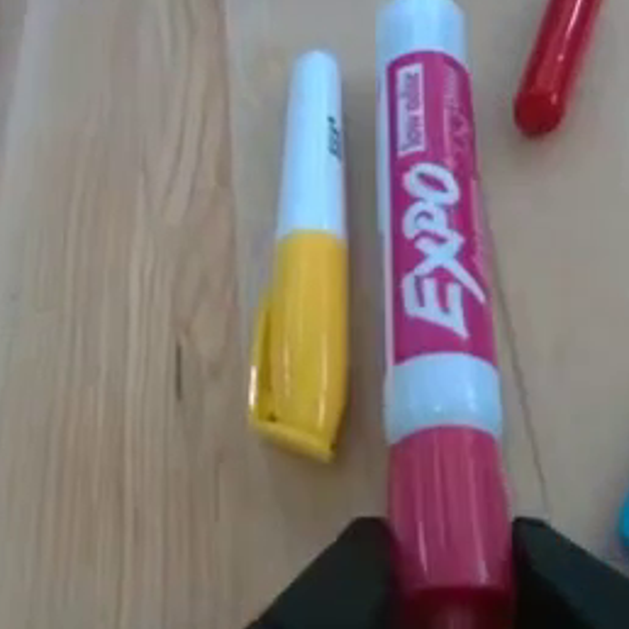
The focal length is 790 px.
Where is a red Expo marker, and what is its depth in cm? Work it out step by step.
Position in the image: (425, 245)
Endpoints: (386, 330), (491, 323)
Span in the image = √((491 - 386)² + (330 - 323)²) = 105 px
Physical span ≈ 1.5 cm
Depth = focal length · physical span / span in the image = 790 · 1.5 / 105 = 11.3 cm
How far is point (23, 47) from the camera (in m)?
0.17
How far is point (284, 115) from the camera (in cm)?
15.6
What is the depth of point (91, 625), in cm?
10.8
